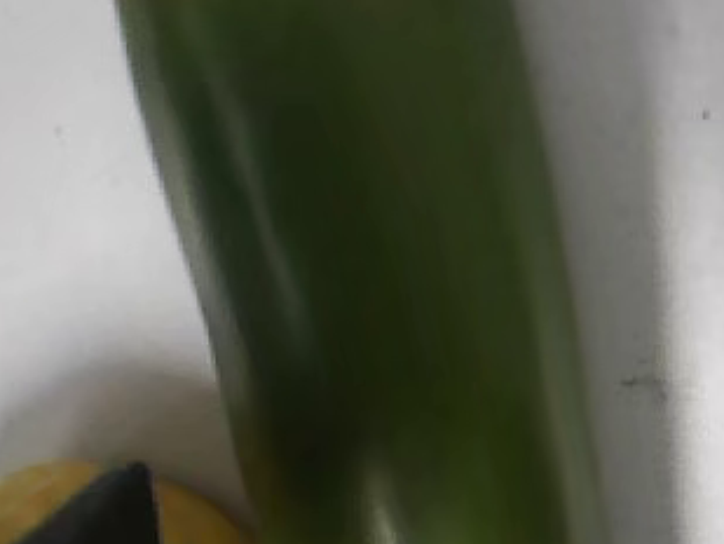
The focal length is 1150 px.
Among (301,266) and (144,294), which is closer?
(301,266)

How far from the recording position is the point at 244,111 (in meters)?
0.11

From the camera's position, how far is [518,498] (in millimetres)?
117

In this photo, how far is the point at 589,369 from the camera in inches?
5.66

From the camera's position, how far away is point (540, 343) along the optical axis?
0.12m

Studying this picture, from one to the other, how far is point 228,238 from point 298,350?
13mm

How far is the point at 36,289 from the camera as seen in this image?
0.18 m

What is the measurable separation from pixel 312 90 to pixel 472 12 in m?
0.02

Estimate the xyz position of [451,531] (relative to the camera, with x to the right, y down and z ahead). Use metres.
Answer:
(0.009, 0.026, 0.115)

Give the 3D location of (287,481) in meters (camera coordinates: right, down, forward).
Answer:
(-0.008, 0.022, 0.123)

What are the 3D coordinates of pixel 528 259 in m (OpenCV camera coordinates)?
(0.018, -0.001, 0.122)

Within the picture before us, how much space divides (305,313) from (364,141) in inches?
0.70

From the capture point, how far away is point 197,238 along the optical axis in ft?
0.40

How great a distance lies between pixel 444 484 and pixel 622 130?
0.154ft

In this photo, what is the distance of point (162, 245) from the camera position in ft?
0.55

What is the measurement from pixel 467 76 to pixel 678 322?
4.4 cm

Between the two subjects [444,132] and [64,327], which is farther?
[64,327]

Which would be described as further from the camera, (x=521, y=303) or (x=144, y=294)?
(x=144, y=294)

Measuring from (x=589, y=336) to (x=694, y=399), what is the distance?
0.60 inches

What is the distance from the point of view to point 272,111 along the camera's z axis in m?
0.11

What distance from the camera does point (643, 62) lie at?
0.13m
